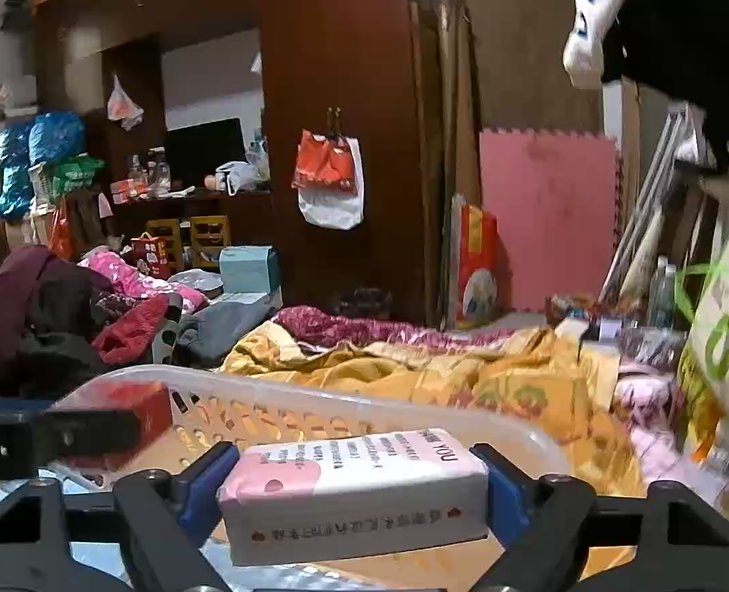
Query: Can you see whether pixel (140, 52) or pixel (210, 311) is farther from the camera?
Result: pixel (140, 52)
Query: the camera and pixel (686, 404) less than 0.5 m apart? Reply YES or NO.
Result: NO
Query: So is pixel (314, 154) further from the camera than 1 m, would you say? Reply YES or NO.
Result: YES
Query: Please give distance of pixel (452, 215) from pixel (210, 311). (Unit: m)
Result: 1.36 m
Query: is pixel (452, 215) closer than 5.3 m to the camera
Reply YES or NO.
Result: YES
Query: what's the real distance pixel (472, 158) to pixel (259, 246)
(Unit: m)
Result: 1.18 m
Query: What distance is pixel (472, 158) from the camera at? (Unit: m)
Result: 2.47 m
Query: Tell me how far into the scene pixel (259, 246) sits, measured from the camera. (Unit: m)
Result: 2.57 m
